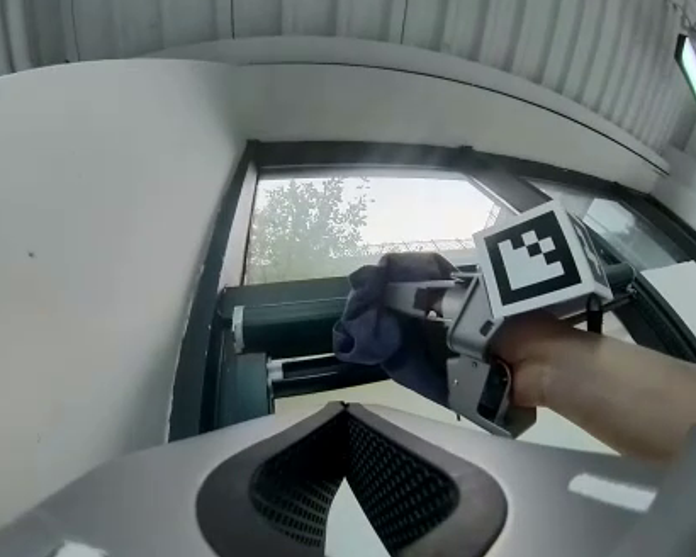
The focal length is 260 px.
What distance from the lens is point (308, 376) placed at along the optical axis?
0.26 m

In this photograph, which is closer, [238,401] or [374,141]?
[238,401]

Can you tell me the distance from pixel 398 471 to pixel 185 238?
1.149ft

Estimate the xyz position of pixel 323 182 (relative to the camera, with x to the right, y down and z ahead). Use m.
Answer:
(-0.095, -0.376, 0.963)

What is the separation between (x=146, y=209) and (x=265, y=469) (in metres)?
0.26

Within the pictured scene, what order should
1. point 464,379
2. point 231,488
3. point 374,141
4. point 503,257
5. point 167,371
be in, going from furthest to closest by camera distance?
point 374,141 → point 167,371 → point 464,379 → point 503,257 → point 231,488

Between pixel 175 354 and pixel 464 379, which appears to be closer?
pixel 464 379

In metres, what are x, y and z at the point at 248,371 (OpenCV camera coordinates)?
(-0.103, 0.096, 0.245)

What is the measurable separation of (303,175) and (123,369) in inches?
36.56

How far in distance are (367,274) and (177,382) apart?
225 millimetres

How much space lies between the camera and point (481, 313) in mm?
161

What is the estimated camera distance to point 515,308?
0.14 metres

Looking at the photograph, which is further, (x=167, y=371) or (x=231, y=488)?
(x=167, y=371)

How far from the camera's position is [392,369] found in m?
0.25

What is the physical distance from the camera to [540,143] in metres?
1.16

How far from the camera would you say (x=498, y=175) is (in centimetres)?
89.5

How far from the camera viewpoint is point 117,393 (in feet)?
0.45

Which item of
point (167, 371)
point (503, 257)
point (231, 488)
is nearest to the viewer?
point (231, 488)

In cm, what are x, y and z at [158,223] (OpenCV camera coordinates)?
(-20.2, -6.1, 23.3)

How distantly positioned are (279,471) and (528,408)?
191 mm

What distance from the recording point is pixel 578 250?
12.3 cm

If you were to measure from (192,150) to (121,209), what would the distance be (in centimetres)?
23.0

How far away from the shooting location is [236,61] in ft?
2.31
